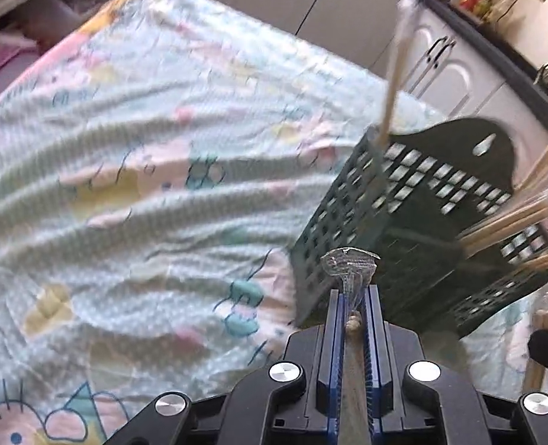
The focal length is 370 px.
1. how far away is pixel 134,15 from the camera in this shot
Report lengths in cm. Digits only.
42.1
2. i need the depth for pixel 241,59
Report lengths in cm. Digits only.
45.0
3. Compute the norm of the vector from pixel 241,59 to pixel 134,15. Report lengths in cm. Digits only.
17.2
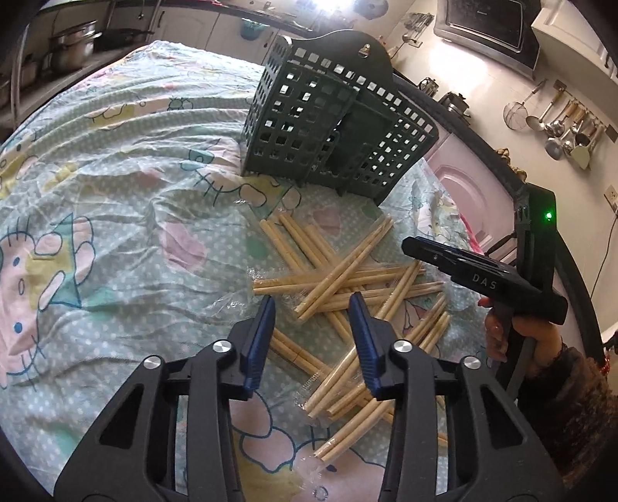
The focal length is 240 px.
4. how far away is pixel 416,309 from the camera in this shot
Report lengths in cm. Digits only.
19.7
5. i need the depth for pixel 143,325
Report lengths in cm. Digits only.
9.4
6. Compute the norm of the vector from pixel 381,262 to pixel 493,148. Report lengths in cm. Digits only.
119.9
